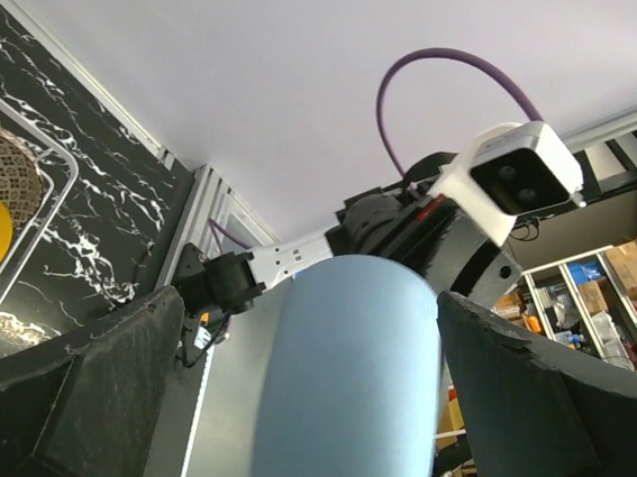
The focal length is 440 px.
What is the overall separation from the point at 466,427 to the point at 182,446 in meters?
0.582

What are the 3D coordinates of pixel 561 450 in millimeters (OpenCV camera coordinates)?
(42, 37, 76)

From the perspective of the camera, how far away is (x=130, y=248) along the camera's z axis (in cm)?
64.9

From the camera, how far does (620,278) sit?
12.282 ft

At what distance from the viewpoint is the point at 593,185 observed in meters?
1.000

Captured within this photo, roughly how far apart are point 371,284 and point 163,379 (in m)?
0.089

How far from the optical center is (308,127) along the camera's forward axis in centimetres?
83.2

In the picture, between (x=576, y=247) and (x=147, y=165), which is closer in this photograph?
(x=147, y=165)

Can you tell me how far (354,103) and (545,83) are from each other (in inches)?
13.15

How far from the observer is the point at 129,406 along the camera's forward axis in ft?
0.347

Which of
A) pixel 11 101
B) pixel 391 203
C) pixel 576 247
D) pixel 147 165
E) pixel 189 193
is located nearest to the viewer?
pixel 391 203

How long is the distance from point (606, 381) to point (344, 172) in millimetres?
857

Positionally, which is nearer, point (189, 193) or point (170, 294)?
point (170, 294)

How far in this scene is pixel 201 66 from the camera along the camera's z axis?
747mm

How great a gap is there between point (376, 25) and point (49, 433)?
73.5 cm

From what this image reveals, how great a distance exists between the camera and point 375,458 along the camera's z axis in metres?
0.138

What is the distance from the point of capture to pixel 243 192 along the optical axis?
0.955 metres

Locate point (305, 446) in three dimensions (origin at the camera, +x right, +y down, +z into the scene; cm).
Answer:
(-0.4, 6.8, 14.3)

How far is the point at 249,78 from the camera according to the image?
29.95 inches

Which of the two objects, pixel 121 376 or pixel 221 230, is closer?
pixel 121 376

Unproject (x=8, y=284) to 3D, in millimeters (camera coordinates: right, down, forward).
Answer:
(-334, 50, 466)

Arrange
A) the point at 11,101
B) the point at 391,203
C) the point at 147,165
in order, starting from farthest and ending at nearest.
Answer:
the point at 147,165, the point at 11,101, the point at 391,203

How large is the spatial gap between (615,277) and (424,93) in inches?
153.32
